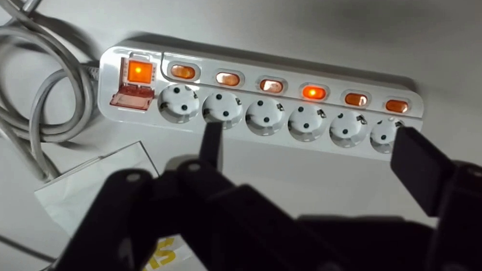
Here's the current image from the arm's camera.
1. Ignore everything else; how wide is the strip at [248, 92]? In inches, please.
3.5 in
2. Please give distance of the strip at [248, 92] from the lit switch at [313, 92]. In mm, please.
63 mm
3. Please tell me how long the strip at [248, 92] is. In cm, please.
31.3 cm
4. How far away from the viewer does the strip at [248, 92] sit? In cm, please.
33.6 cm
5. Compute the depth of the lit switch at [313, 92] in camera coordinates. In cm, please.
34.1 cm
